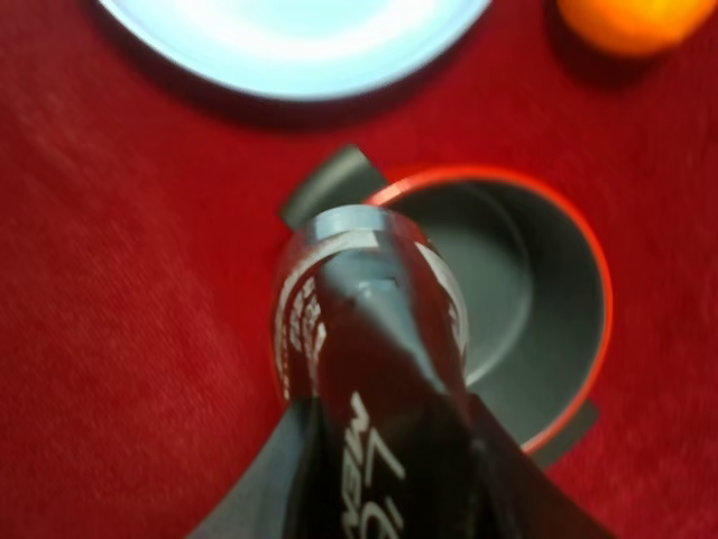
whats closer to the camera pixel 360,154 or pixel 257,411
Pixel 360,154
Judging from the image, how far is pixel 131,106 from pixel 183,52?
Approx. 4.2 cm
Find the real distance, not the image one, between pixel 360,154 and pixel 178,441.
Approx. 18.2 cm
